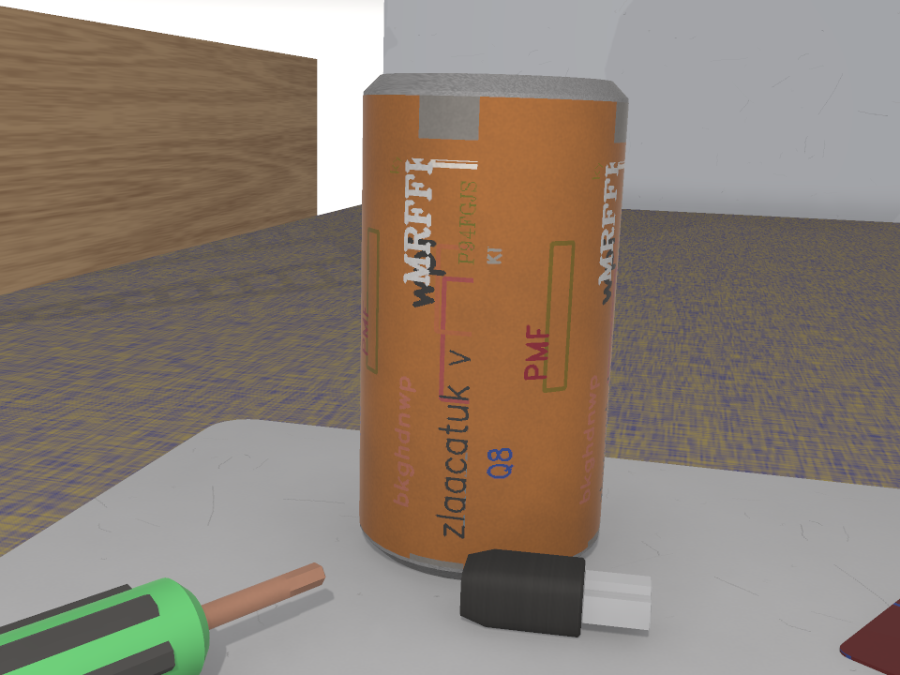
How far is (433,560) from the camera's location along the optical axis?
0.239m

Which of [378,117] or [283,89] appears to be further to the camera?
[283,89]

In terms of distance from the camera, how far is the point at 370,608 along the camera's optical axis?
0.228 meters

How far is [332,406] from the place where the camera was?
385 millimetres

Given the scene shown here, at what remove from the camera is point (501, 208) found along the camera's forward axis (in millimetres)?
218

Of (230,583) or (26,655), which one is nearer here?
(26,655)

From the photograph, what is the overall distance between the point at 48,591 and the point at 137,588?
55mm

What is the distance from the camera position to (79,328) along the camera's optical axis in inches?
19.88

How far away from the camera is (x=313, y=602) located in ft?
0.754

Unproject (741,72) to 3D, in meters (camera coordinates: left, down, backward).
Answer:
(-0.360, -0.328, -1.206)

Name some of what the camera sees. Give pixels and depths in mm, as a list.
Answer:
- can (487, 312): 223 mm

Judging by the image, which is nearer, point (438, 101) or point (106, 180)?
point (438, 101)

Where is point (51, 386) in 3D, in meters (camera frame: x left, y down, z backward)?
(0.164, 0.020, -0.400)

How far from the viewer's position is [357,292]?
0.627 metres

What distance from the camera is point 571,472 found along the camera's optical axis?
0.240m

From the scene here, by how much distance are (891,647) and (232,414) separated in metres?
0.241

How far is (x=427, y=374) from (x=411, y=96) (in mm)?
64
